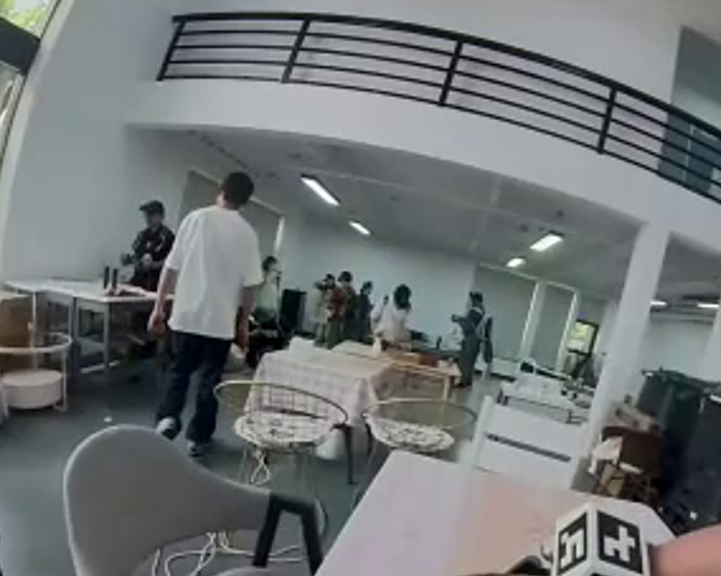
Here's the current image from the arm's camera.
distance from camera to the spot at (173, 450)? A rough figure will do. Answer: About 78 cm.
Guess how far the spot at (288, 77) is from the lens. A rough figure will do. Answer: Roughly 379 cm.
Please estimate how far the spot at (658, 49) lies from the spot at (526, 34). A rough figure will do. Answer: It comes to 141 cm.
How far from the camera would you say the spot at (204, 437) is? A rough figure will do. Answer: That's 247 cm.
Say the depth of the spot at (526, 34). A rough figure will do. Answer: The spot at (526, 34) sits about 336 cm away.
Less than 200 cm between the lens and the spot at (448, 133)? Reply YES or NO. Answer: NO
